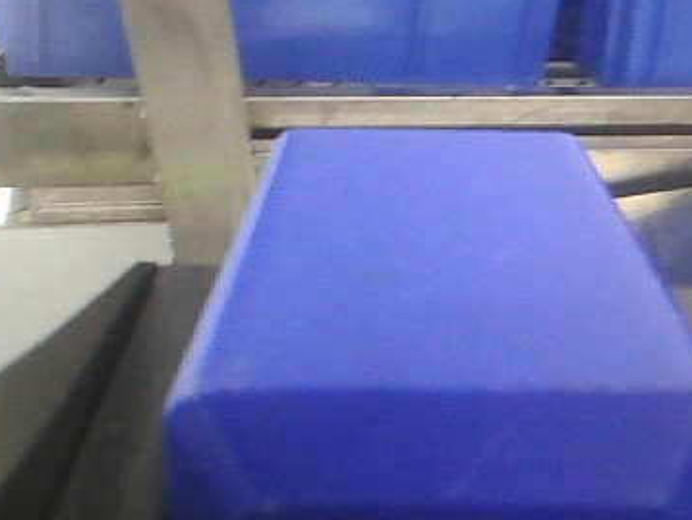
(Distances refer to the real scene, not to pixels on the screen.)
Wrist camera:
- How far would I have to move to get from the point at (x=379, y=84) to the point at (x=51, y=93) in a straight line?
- 25.3 cm
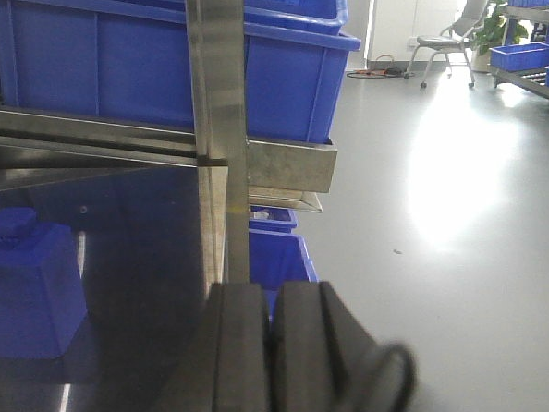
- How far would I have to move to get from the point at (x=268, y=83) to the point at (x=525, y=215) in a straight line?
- 187.5 cm
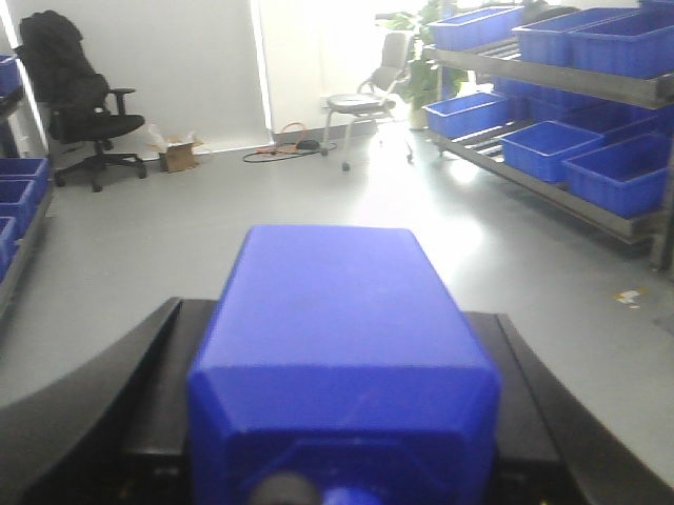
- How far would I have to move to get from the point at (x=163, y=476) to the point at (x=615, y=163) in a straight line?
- 259.6 cm
